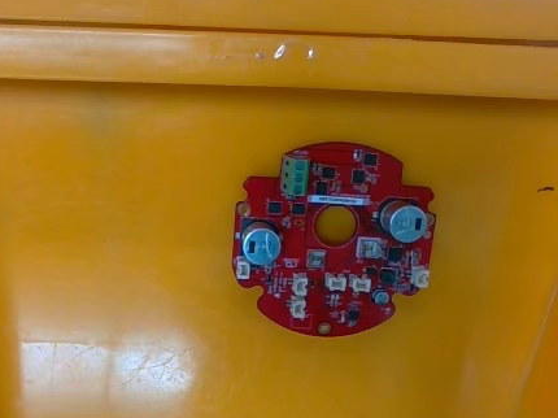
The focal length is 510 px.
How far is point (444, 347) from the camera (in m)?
0.266
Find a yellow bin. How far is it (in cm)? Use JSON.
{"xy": [107, 68], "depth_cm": 15.0}
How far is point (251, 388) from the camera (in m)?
0.274
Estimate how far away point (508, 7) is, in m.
0.144
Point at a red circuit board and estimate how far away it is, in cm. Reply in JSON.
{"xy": [305, 284], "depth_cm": 23.5}
